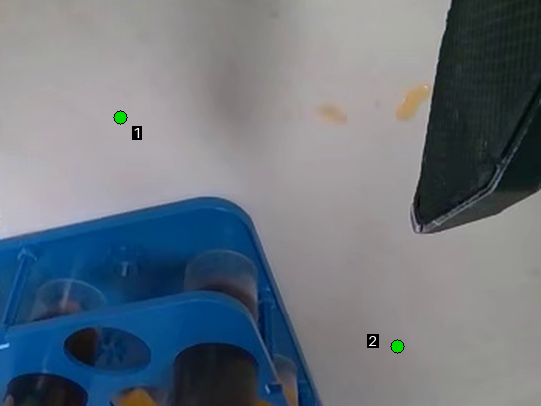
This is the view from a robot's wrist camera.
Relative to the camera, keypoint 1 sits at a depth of 18.6 cm.
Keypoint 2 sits 27.3 cm from the camera.
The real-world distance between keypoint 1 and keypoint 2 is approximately 16.3 cm.
